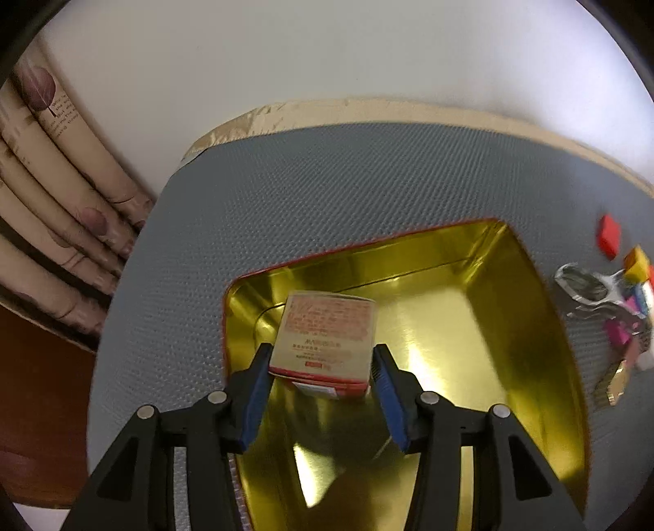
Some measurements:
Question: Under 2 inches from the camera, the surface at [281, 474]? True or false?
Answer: False

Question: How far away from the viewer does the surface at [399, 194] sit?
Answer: 7.6 inches

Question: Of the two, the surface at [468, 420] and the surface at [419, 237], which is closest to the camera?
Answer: The surface at [468, 420]

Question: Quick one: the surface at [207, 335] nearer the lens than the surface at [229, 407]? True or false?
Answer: False

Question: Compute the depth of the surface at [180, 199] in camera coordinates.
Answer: 10.3 inches

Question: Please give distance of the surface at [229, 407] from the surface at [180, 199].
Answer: 11.1 inches

